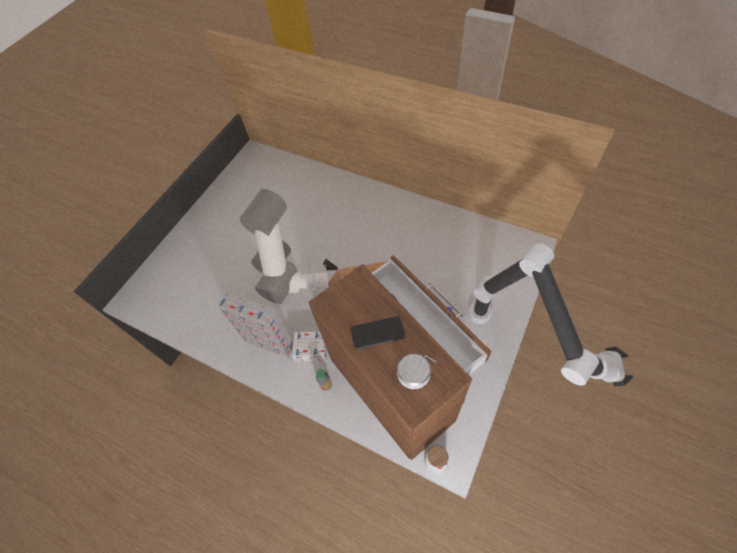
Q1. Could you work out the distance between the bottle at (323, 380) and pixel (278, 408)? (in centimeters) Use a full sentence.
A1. Measured point to point, the bottle at (323, 380) and pixel (278, 408) are 83 centimetres apart.

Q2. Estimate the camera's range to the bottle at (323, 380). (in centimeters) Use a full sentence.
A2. The distance between the lens and the bottle at (323, 380) is 153 centimetres.

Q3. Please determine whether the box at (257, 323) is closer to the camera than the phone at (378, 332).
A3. No

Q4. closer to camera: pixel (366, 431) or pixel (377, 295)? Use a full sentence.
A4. Looking at pixel (366, 431) and pixel (377, 295), what sits nearer the lens is pixel (377, 295).

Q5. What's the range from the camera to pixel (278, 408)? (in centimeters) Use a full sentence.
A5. From where the picture was taken, pixel (278, 408) is about 224 centimetres away.

